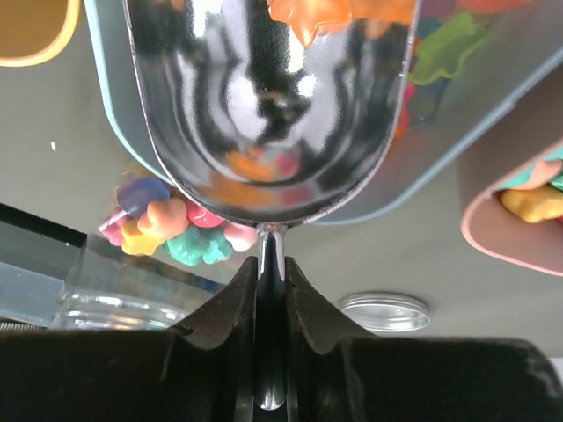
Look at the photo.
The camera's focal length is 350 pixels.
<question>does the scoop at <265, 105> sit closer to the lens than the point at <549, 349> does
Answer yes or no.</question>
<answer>yes</answer>
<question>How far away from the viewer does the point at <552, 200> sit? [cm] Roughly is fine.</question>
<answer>~14 centimeters</answer>
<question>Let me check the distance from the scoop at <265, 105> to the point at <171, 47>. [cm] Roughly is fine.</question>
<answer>~3 centimeters</answer>
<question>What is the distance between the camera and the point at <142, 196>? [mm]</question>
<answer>~163 millimeters</answer>
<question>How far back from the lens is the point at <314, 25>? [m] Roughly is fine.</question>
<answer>~0.09 meters</answer>
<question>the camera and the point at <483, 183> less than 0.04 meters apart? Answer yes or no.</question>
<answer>no</answer>
